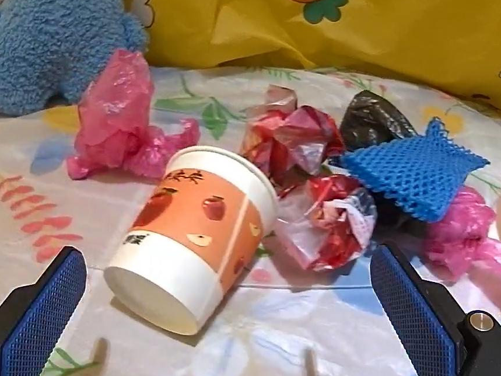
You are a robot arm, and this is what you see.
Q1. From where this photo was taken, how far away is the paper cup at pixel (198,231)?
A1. Roughly 15.7 centimetres

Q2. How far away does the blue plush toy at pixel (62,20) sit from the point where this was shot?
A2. Roughly 31.6 centimetres

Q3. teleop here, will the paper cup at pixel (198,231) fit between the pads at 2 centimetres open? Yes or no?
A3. No

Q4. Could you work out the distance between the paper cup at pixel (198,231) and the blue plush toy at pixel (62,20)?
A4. Roughly 27.9 centimetres

